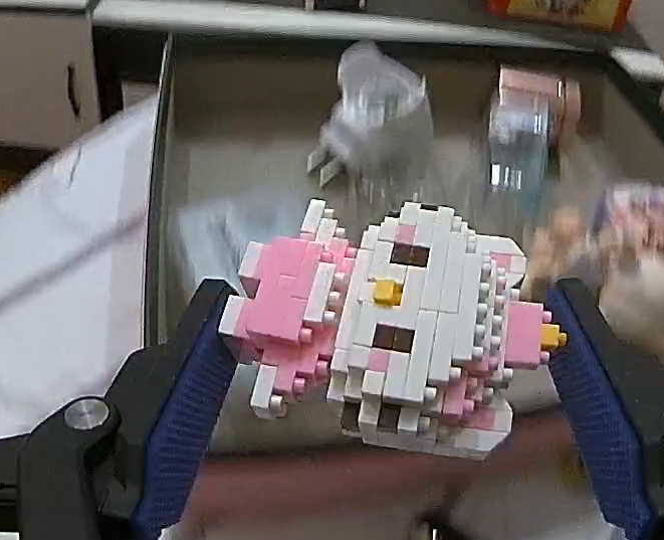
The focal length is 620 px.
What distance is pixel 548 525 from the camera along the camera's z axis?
21.3 centimetres

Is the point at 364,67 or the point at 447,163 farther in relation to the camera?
the point at 447,163

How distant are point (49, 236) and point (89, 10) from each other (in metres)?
0.889

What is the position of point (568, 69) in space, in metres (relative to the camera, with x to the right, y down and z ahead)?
(0.151, -0.124, 0.359)

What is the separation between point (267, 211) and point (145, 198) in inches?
3.17

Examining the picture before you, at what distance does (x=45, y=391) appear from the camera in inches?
8.86

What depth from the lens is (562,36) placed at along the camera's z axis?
1130mm

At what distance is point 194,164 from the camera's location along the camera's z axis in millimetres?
316

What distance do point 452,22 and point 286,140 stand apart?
91.0 centimetres

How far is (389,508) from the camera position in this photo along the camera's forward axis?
0.705ft

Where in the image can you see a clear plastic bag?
[372,104]

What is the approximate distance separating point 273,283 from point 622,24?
1.345 metres

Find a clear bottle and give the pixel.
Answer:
(517, 144)

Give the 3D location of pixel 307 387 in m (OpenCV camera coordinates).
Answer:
(-0.004, 0.020, 0.103)

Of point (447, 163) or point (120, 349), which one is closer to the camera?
point (120, 349)

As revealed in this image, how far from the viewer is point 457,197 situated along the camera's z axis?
32.3 centimetres

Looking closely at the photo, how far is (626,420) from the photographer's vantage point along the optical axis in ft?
0.254

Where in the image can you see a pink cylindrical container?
[542, 99]

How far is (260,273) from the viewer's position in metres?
0.109

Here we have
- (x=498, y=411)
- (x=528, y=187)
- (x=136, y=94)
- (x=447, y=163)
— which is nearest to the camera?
(x=498, y=411)
